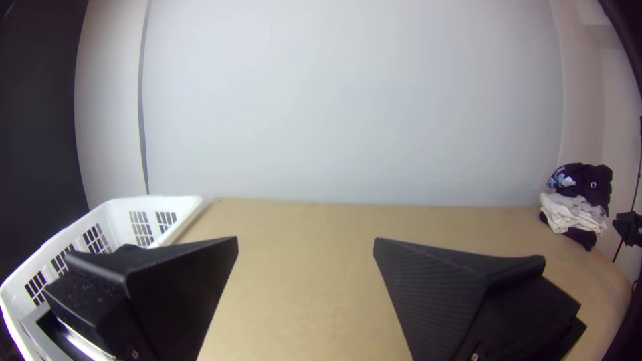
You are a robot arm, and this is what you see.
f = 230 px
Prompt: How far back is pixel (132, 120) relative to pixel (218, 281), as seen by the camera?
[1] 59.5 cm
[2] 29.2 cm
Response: 1

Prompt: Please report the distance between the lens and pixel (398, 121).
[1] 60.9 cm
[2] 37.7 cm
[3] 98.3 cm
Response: 1

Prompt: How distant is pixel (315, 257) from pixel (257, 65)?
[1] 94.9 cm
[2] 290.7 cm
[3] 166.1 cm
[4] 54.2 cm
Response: 4

